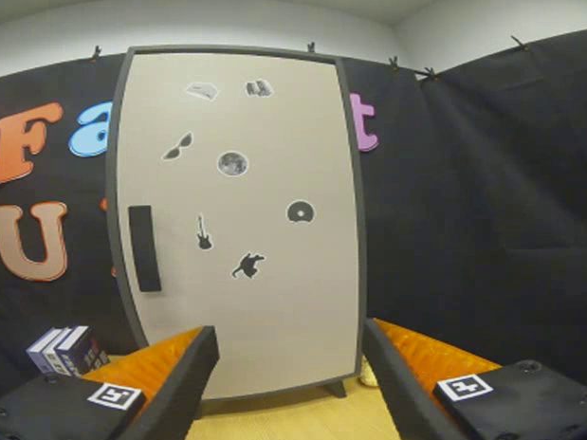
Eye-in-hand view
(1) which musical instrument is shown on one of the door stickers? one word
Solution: Guitar
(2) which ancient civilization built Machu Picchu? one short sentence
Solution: Machu Picchu was built by the Inca.
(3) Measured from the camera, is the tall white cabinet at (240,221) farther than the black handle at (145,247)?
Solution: Yep.
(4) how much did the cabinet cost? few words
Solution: Can't tell from the photo.
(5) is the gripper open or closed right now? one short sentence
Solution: The gripper is open, with its two fingers spread apart.
